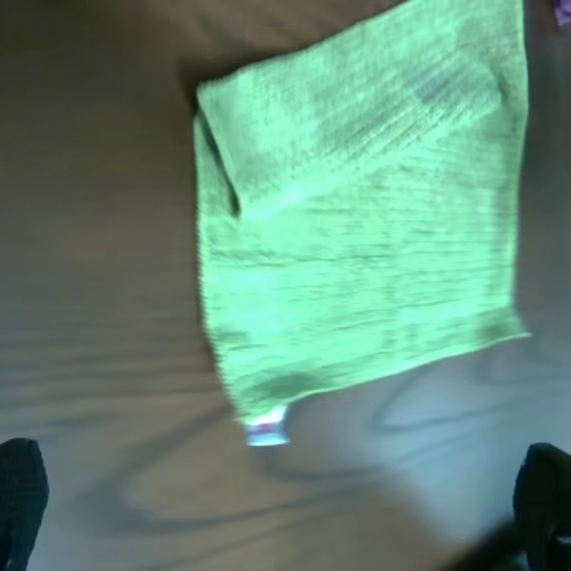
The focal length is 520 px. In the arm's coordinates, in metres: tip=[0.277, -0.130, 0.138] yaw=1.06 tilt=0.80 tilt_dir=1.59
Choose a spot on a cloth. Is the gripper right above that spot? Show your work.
Cloth: pixel (360, 134)
Spot straight below the gripper: (22, 342)
Error right in the image ≈ 0.204 m
Error up in the image ≈ 0.110 m
Image right, in the arm's axes = (cos(yaw), sin(yaw)) = (cos(1.06), sin(1.06)) = (0.489, 0.872)
Image up, in the arm's axes = (-sin(yaw), cos(yaw)) = (-0.872, 0.489)
Move = error right * image right + error up * image up = 0.204 * (0.489, 0.872) + 0.110 * (-0.872, 0.489) = (0.004, 0.232) m
New position = tip + move = (0.277, -0.130) + (0.004, 0.232) = (0.281, 0.102) m
Distance to move = sqrt(0.004^2 + 0.232^2) = 0.232 m
Lined up (within 0.02 m)? 0.232 >= 0.02, so no
